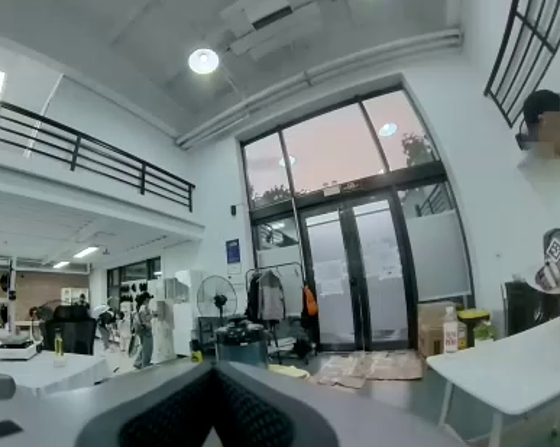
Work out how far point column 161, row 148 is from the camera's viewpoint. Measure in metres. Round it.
4.22
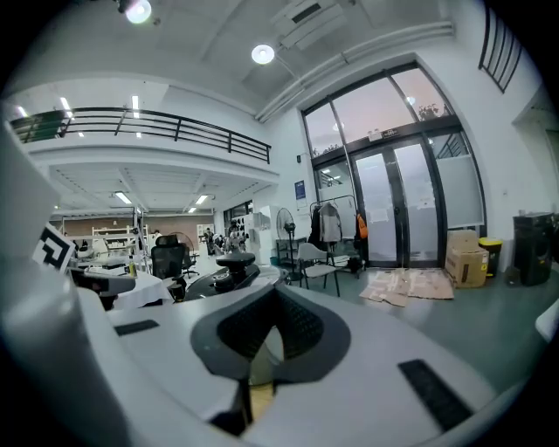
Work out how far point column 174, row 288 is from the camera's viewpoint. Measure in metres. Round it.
0.31
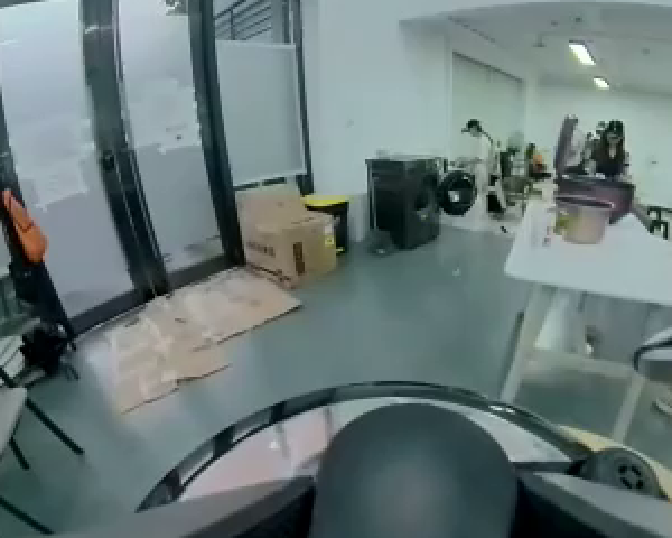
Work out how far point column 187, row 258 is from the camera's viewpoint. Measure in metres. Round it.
2.95
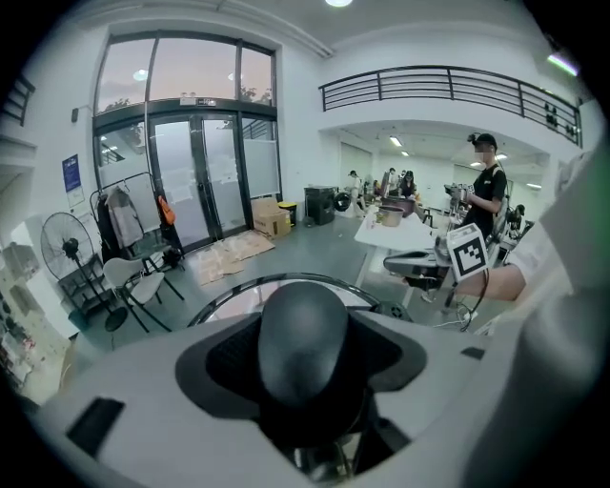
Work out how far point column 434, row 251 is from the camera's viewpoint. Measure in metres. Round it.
0.23
